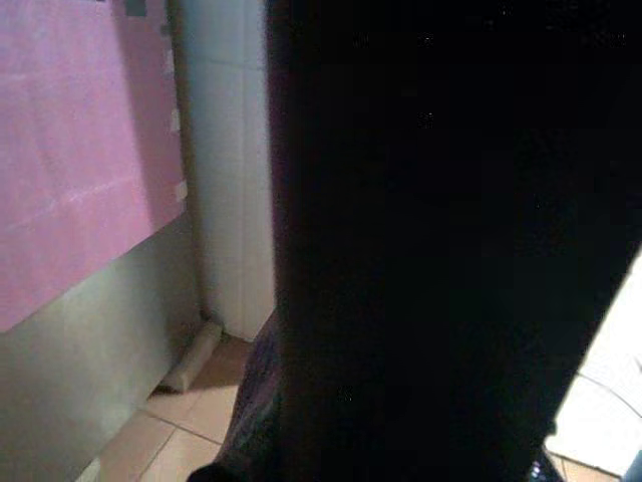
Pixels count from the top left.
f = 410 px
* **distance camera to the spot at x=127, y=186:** 65.0 cm.
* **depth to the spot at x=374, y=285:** 6.2 cm.
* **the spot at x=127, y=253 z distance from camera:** 70.8 cm.
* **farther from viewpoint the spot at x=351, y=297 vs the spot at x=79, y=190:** The spot at x=79, y=190.
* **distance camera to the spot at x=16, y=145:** 46.7 cm.
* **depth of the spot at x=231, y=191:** 89.7 cm.
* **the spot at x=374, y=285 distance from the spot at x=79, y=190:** 61.1 cm.
